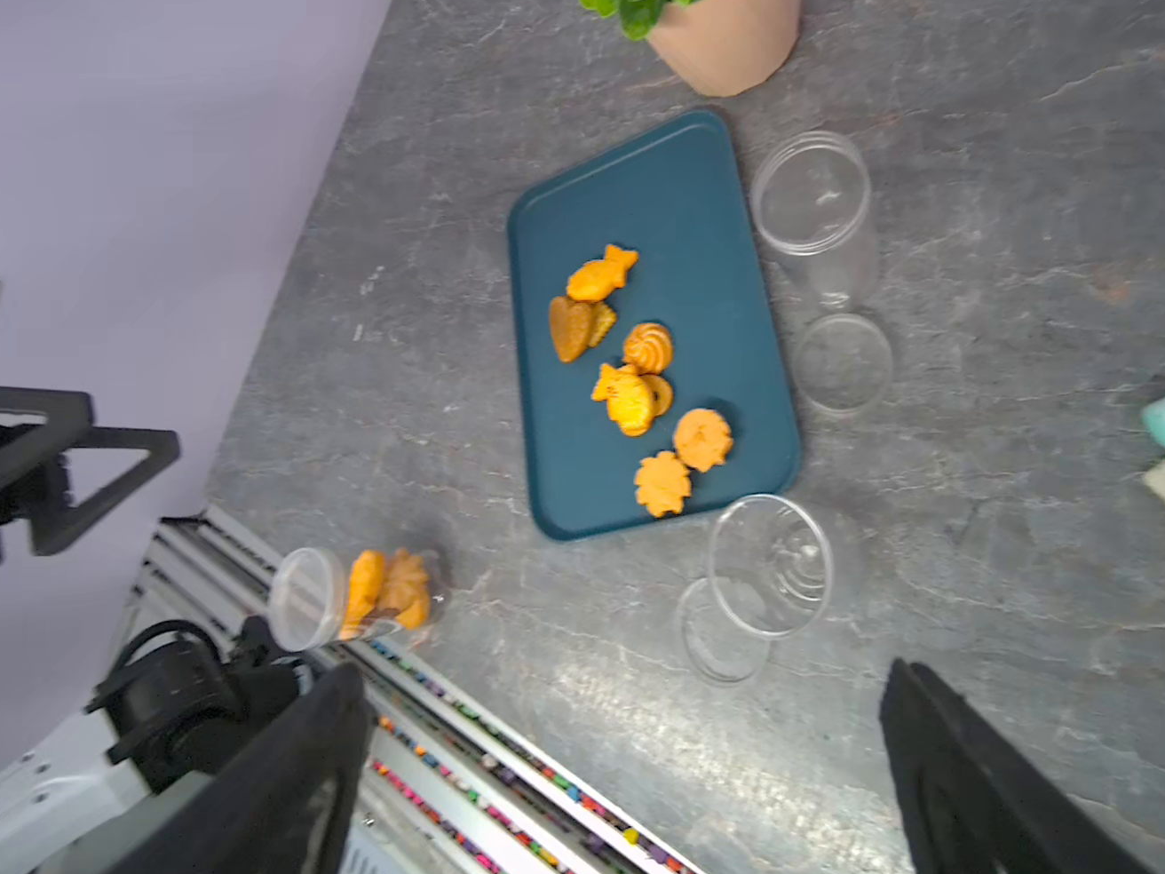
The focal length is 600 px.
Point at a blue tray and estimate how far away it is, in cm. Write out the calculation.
Pixel: (651, 198)
Endpoints: (518, 350), (766, 296)
Apparent span = sqrt((766 - 518)^2 + (350 - 296)^2) = 254 px
True span ≈ 22.1 cm
Distance = focal length * true span / apparent span = 600 * 22.1 / 254 = 52.2 cm
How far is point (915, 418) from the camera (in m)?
0.385
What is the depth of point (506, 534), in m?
0.500
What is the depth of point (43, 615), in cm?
63.8
